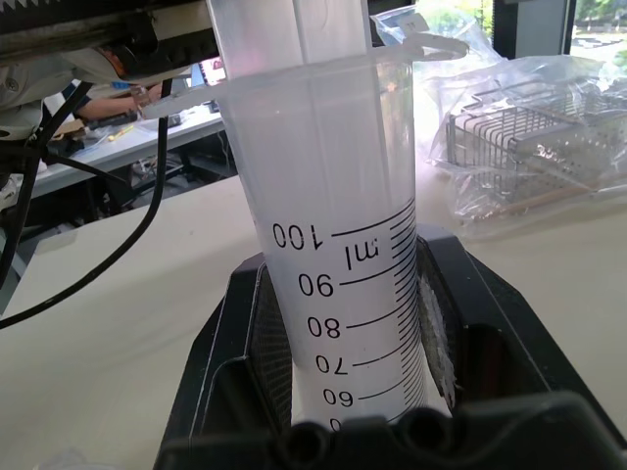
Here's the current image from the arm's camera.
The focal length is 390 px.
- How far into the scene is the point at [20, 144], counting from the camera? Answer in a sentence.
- The point at [20, 144] sits 0.196 meters from the camera.
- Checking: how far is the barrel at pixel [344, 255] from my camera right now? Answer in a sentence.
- From where the picture was taken, the barrel at pixel [344, 255] is about 0.071 meters away.
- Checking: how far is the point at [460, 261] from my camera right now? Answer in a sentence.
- From the lens, the point at [460, 261] is about 0.072 meters away.
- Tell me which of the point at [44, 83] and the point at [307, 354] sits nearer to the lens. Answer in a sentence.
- Comparing the point at [44, 83] with the point at [307, 354], the nearer to the camera is the point at [307, 354].
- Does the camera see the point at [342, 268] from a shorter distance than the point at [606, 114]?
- yes
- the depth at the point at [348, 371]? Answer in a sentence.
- From the viewpoint of this photo, the point at [348, 371] is 0.082 meters away.
